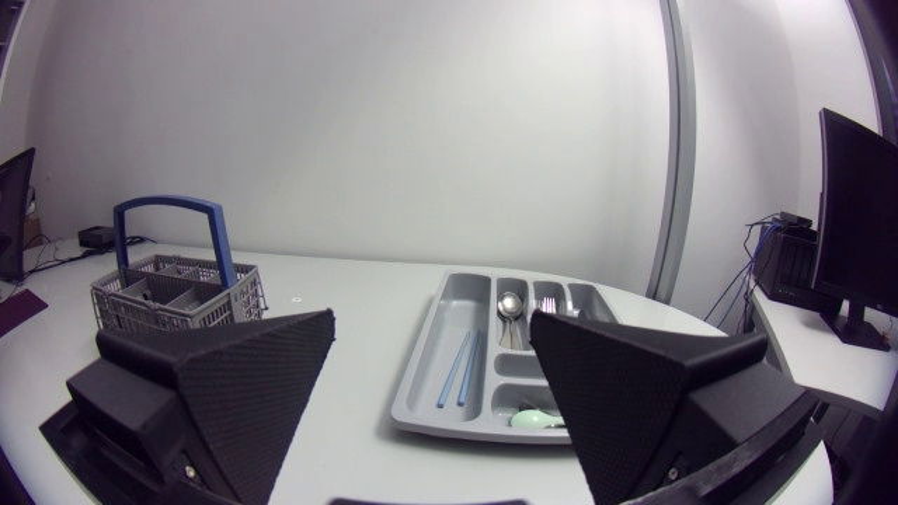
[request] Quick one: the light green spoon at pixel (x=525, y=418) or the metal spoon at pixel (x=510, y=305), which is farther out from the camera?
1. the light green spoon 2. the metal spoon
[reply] 2. the metal spoon
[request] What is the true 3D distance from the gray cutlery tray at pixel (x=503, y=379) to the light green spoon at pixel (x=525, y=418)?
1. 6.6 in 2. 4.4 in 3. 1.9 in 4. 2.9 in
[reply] 3. 1.9 in
